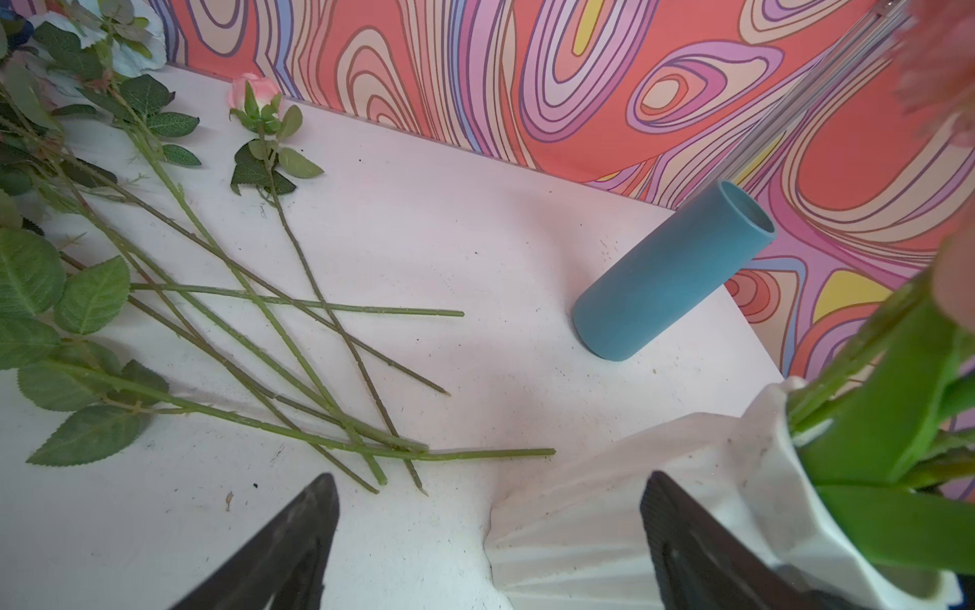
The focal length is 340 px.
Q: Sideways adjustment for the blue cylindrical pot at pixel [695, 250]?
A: right by 19.7 cm
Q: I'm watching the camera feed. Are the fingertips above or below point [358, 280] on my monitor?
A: below
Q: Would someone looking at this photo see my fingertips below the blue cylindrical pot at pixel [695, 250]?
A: yes
